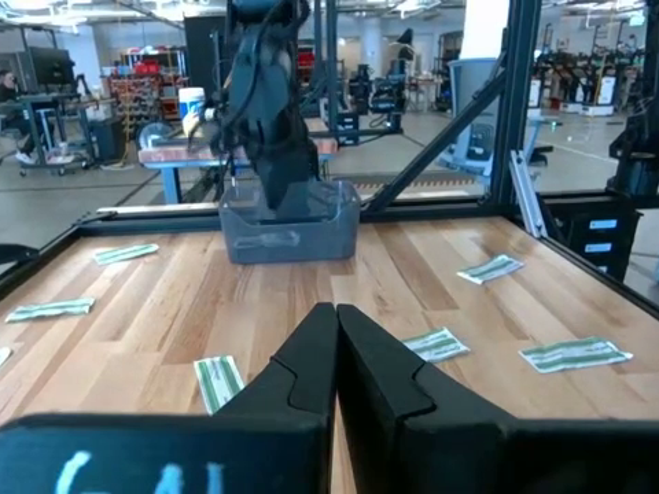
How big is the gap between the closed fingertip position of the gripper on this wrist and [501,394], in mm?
304

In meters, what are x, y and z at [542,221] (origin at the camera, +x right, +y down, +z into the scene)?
(0.336, -0.040, 0.722)

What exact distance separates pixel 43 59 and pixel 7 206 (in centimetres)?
142.0

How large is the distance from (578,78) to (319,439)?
5.092m

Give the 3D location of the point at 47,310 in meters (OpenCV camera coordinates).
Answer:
(-0.334, 0.076, 0.501)

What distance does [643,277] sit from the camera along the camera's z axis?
245.2cm

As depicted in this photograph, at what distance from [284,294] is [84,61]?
4.703 m

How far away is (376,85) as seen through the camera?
3.903 meters

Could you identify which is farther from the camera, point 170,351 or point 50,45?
point 50,45

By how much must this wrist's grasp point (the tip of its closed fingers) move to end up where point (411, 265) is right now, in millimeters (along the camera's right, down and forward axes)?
(106, 5, 498)

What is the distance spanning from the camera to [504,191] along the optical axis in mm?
799

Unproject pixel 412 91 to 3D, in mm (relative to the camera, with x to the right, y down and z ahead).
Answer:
(769, -1457, 4222)

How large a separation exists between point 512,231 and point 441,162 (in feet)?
0.877

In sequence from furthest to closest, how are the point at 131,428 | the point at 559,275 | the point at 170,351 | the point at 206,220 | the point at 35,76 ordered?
the point at 35,76, the point at 206,220, the point at 559,275, the point at 170,351, the point at 131,428

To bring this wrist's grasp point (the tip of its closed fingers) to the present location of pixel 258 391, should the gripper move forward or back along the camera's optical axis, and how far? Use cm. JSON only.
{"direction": "back", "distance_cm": 4.7}

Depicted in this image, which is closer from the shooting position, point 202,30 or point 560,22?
point 202,30

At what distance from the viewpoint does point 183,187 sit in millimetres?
2168

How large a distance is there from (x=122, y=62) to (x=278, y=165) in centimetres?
444.0

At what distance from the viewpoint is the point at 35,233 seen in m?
3.131

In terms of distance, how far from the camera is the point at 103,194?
393.7 cm

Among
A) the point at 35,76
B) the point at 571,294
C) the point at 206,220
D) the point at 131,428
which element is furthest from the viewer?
the point at 35,76

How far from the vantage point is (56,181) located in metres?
4.330

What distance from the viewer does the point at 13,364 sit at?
0.404 meters

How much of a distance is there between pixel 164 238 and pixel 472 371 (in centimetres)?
54.0

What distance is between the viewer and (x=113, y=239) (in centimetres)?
72.9

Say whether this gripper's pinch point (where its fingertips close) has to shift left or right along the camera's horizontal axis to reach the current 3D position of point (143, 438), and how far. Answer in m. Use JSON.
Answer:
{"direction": "left", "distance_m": 0.017}

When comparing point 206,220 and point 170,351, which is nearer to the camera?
point 170,351
